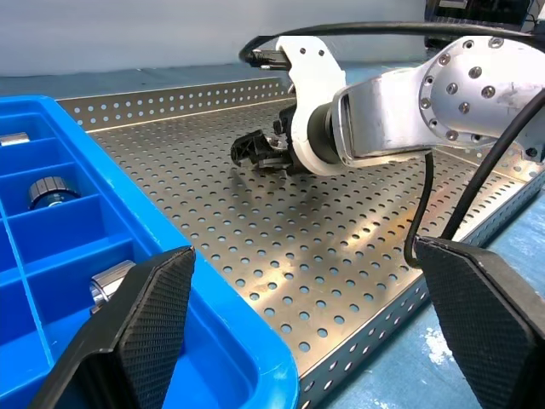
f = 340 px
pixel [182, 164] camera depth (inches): 14.6
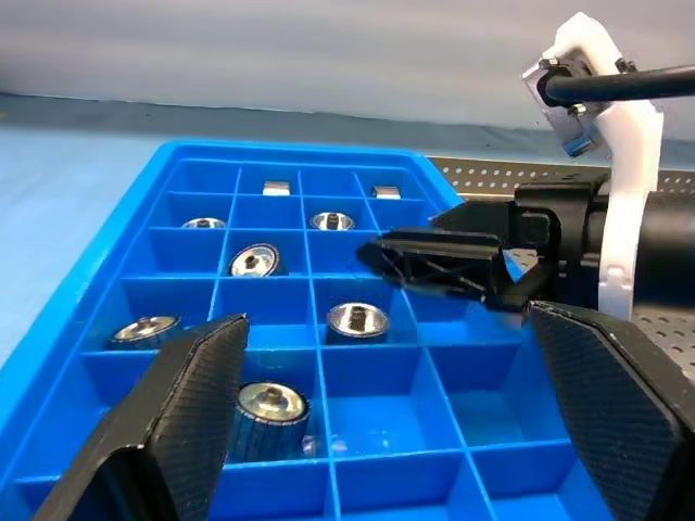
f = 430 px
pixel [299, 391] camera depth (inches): 8.2
